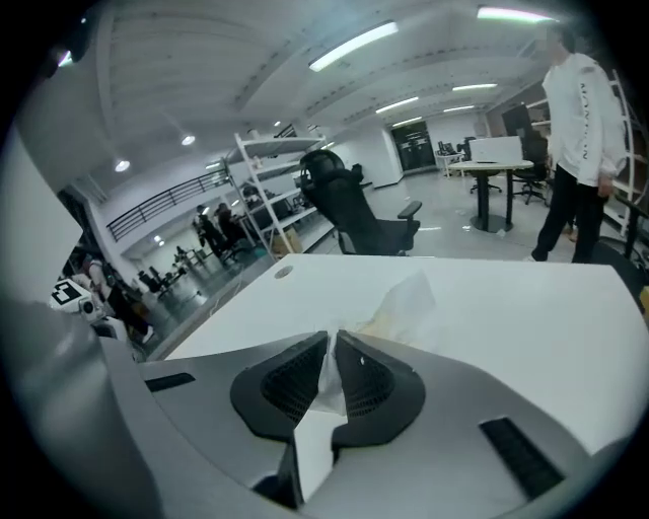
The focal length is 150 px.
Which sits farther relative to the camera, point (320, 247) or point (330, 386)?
point (320, 247)

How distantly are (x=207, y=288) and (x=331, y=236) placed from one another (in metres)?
2.410

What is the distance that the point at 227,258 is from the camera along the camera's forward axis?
10.167 ft

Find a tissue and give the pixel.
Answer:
(405,296)

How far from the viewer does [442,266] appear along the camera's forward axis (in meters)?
0.213

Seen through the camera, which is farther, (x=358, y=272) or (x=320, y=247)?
(x=320, y=247)

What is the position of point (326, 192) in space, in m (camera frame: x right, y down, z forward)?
(-0.028, -0.344, 0.758)

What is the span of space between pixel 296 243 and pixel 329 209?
140.4cm

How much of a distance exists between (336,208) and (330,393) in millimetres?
805

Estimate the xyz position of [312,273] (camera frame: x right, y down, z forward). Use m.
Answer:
(-0.042, 0.033, 0.345)

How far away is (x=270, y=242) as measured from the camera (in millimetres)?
2366

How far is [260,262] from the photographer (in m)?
2.432

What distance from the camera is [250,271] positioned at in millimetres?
2311

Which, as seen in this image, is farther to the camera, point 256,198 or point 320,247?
point 320,247

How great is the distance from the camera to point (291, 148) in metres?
2.474

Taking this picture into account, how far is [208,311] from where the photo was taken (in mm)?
1717

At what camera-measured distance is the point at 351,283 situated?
0.265m

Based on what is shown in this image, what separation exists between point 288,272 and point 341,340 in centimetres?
32.1
